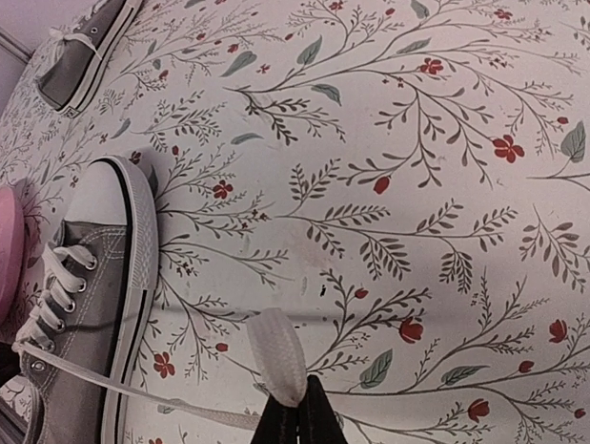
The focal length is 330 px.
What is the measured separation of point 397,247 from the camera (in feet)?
0.536

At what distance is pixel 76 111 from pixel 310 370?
0.371 meters

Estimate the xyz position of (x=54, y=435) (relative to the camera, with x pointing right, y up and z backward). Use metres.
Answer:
(-0.161, -0.143, -0.143)

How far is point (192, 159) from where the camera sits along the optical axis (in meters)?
0.227

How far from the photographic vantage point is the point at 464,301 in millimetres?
144

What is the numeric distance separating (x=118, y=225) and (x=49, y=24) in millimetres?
722

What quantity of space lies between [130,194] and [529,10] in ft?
1.095

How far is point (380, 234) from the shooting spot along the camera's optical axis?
168 mm

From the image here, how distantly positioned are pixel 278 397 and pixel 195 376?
0.124m

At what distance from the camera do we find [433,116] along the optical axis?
0.581ft

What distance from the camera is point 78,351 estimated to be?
167 millimetres

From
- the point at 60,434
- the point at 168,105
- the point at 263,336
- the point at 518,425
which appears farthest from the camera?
the point at 168,105

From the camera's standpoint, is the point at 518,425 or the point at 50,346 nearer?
the point at 518,425

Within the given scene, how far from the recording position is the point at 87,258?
0.174 metres

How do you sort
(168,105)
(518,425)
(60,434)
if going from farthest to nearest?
(168,105) → (60,434) → (518,425)

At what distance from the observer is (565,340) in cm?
11.8

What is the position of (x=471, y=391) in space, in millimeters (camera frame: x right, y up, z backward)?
(87, -83, -129)

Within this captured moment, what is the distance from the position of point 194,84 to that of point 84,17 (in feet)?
0.808

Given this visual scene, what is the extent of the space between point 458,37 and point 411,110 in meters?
0.078

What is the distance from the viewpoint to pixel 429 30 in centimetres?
19.6

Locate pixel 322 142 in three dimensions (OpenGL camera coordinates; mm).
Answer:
(17, 49, -196)
